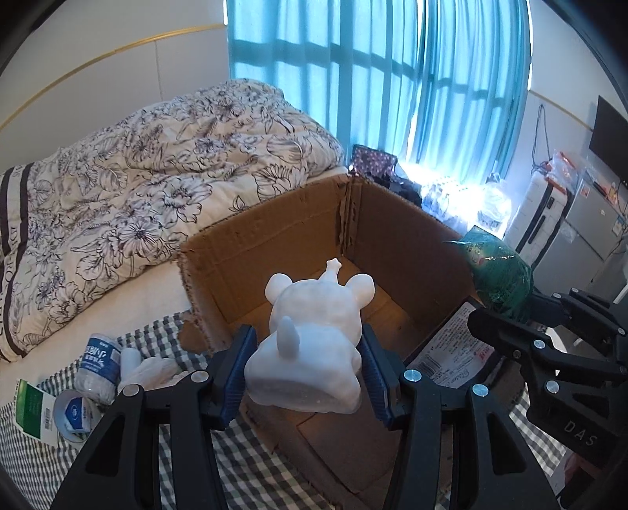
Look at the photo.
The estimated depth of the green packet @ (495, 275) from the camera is 12.0 centimeters.
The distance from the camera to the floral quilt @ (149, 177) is 44.1 centimeters.
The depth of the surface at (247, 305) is 29.6 centimeters.
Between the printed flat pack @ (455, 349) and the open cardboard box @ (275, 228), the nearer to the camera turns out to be the printed flat pack.
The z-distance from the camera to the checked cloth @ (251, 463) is 18.6 centimeters.
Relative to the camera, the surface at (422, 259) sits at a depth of 24.3 centimeters.
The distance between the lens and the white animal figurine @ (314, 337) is 8.0 centimeters.
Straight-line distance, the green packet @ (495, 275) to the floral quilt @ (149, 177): 61.3 centimeters.
